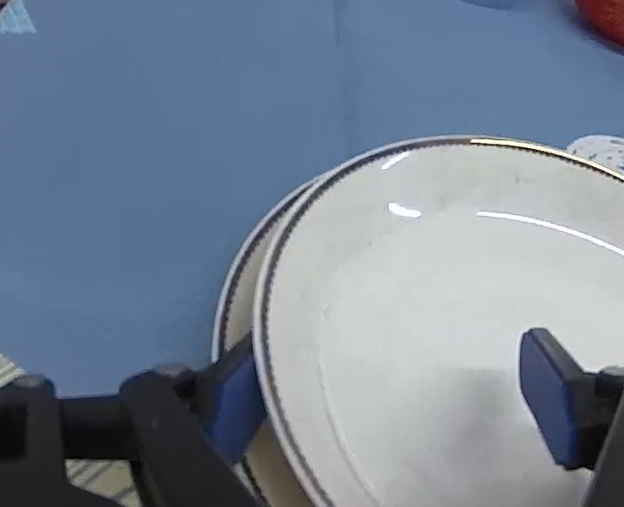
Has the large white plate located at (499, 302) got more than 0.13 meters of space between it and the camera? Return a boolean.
true
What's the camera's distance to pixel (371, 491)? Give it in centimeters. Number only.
14.0
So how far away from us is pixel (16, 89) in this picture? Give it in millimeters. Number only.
249
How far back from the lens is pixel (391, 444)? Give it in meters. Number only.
0.151
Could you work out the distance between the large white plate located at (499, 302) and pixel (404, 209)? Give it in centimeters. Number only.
4.1
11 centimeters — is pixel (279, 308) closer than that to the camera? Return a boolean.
false
